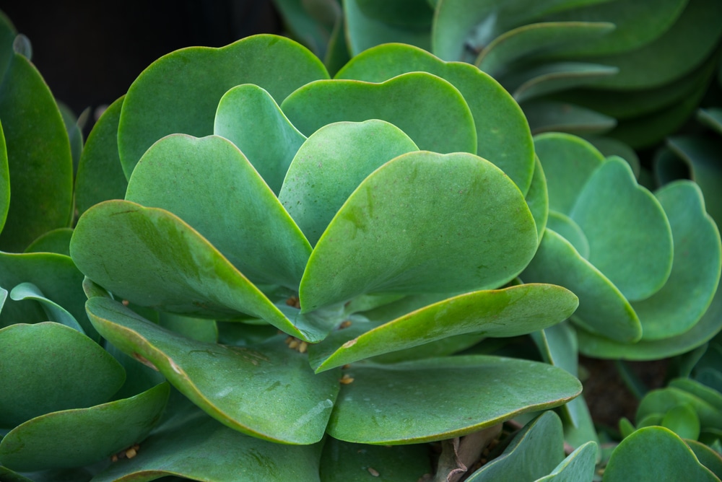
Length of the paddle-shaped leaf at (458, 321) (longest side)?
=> 0.128 meters
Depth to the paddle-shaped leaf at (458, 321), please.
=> 0.528 meters
